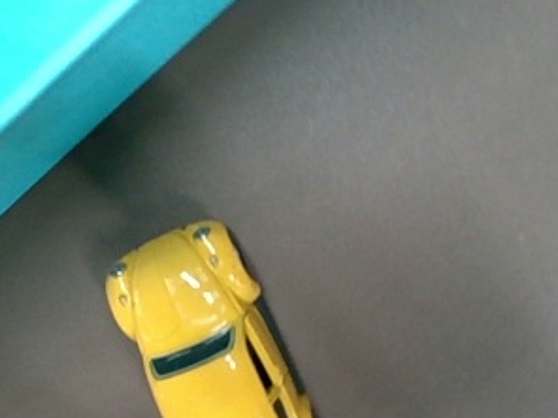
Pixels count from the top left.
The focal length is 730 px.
How far does the camera sit from the surface at (494,78)? Give it in mm. Return JSON. -> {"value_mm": 246}
Checking: how far is the surface at (376,55) from the surface at (491,232)? Give it in mm. Return JSON. -> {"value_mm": 71}
I want to know how far the surface at (421,115) is from the camera. Give it in mm. Return JSON. -> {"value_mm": 249}
What's the camera's distance to the surface at (376,55)? Give it in mm. Return JSON. -> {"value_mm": 248}
How far from the camera would you say the surface at (172,241) is? Give it in mm. Return JSON. -> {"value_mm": 243}
Camera-to-surface at (236,93) range? Give it in mm. Return JSON. -> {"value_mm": 253}
